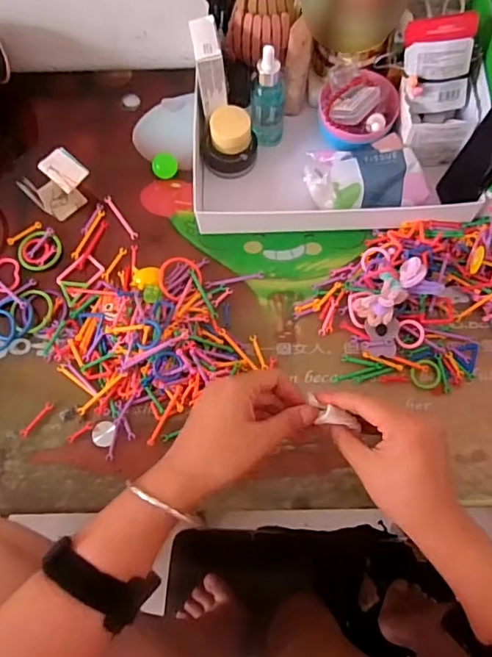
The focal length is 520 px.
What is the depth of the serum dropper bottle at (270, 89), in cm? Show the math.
Edge pixels: (267, 44), (267, 147)
Real size: about 11.1 cm
Size in the image = 147 - 44 = 103 px
Distance from the camera = focal length * real size / size in the image = 520 * 11.1 / 103 = 56.0 cm
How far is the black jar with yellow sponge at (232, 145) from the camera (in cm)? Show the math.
Edge pixels: (228, 104), (228, 178)
Real size: about 8.3 cm
Size in the image = 178 - 104 = 74 px
Distance from the camera = focal length * real size / size in the image = 520 * 8.3 / 74 = 58.3 cm
